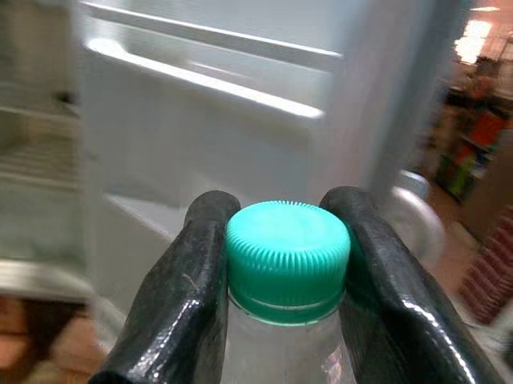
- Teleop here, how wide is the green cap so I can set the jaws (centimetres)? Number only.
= 2.6
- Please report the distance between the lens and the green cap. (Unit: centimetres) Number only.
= 6.9
